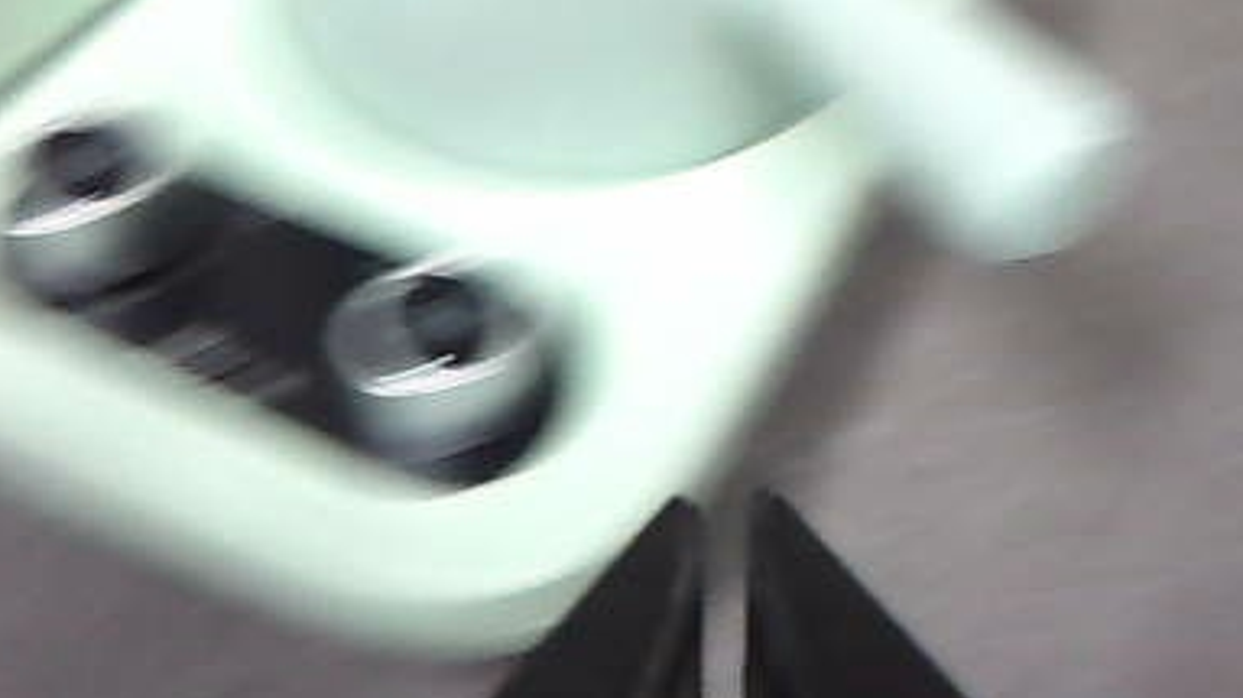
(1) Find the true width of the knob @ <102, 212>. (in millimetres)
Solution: 36 millimeters
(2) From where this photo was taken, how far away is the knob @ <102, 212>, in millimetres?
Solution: 286 millimeters
